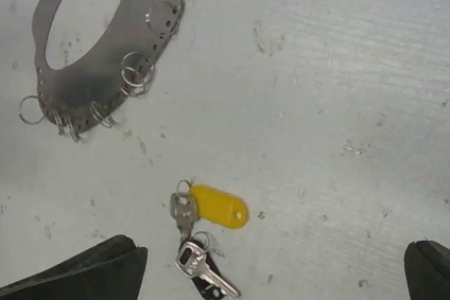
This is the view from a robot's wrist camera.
Input: Along the gripper's axis, how far is the keys at pixel (194, 256) ahead of the jaws?
(A) 3.7 inches
(B) 2.6 inches
Output: (A)
Input: By how much, and which way, is the yellow-headed key at pixel (219, 206) off to the side of the gripper?
(A) 1.5 inches left
(B) 1.5 inches right
Output: (A)
Input: What direction, left or right, puts the gripper in line with the keys at pixel (194, 256)?
(A) right
(B) left
Output: (B)
Input: How big is the sideways gap from the hand to the black-headed key at pixel (205, 286), and which way?
(A) 2.0 inches right
(B) 2.0 inches left
Output: (B)
Input: How far must the end effector move forward until its tips are level with the black-headed key at pixel (205, 286)?
(A) 5.0 inches
(B) 1.8 inches
(C) 8.3 inches
(D) 3.0 inches
Output: (D)
